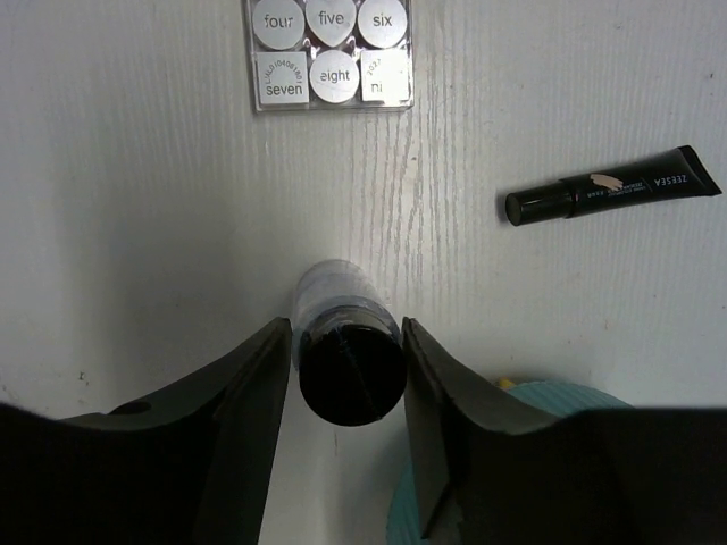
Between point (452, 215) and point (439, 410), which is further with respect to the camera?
point (452, 215)

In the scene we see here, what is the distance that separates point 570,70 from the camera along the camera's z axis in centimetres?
19.8

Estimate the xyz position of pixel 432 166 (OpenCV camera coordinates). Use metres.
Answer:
(0.030, -0.050, 0.199)

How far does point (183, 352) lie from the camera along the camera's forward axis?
0.657ft

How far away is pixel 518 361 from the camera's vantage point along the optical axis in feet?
0.731

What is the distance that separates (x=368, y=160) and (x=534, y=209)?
0.248ft

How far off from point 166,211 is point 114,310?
0.050m

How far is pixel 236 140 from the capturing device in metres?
0.186

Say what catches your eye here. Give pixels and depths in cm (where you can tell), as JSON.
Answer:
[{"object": "clear vial", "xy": [341, 298]}, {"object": "black tube", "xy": [613, 193], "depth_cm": 19.4}]

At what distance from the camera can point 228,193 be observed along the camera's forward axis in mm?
190

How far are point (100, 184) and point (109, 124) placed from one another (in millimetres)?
25

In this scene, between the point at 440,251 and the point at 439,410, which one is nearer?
the point at 439,410

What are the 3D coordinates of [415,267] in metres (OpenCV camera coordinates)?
(0.024, -0.005, 0.206)

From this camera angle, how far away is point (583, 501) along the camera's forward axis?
0.036m

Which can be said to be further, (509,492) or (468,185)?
(468,185)

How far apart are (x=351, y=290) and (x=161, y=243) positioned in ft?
0.309

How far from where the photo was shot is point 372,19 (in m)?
0.175

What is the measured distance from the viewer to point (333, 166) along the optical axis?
19.3cm
